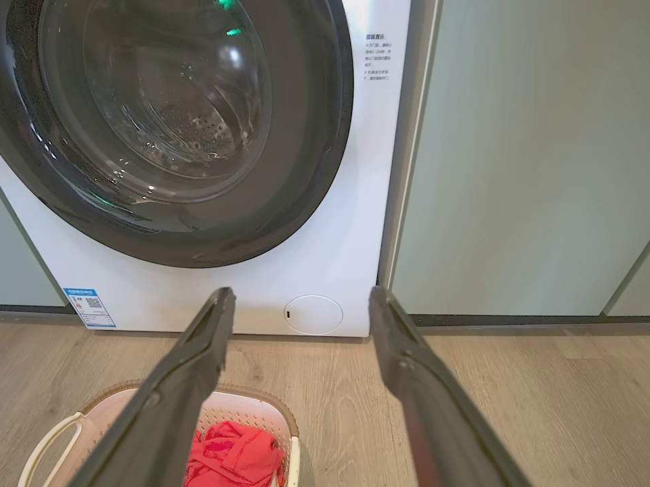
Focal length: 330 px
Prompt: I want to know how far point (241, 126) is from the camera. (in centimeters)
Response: 44.3

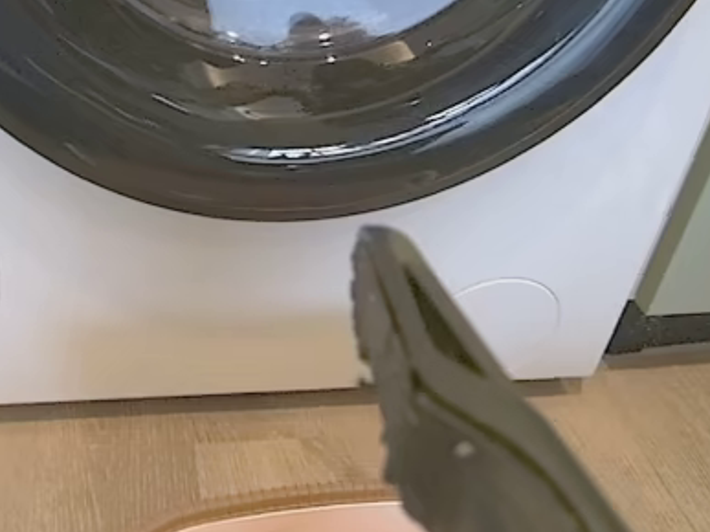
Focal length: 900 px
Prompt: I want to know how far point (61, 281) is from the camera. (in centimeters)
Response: 60.4

